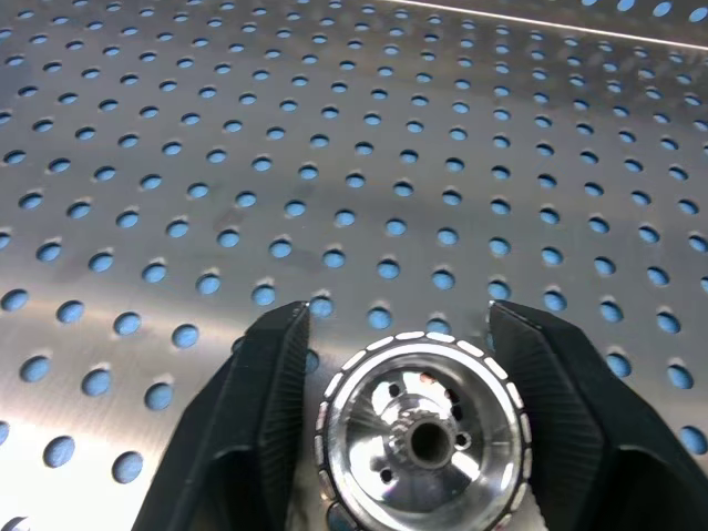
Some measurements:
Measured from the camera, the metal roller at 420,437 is 8.2 cm away.
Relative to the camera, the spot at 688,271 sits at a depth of 13.9 cm.
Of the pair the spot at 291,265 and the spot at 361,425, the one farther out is the spot at 291,265.
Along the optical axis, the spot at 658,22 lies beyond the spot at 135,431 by 11.4 cm.
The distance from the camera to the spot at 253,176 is 14.9 cm.
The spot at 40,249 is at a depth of 12.8 cm.
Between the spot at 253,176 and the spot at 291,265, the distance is 3.9 cm.
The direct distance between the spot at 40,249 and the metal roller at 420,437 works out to 12.1 cm.
